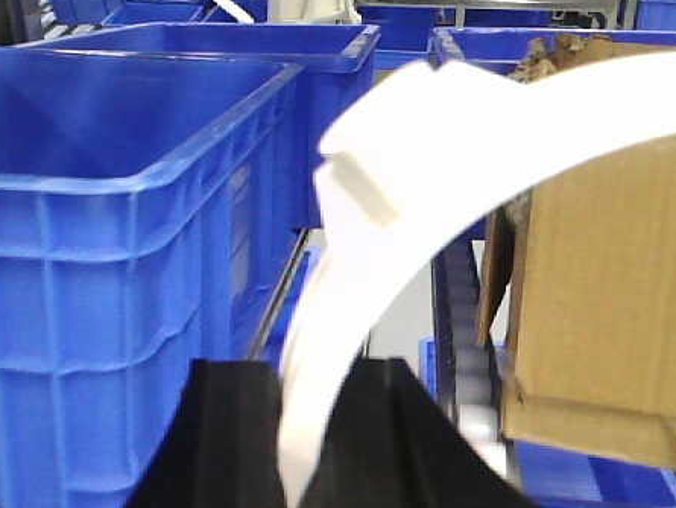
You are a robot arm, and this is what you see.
depth from camera for the spot at <351, 139> It's roughly 10.7cm from the lens.
how far is the spot at <670, 189> from the spot at <505, 247> in real life I'd say 8.8cm.
Depth ordering question: the spot at <366, 283> in front of the spot at <670, 189> relative to the camera? Yes or no? yes
Camera distance of the spot at <578, 113>? About 9.7cm.
Out of the spot at <505, 247> and the spot at <465, 472>, which one is the farther away? That would be the spot at <505, 247>.
What's the depth of the spot at <495, 99> in this frame? 10.2cm.
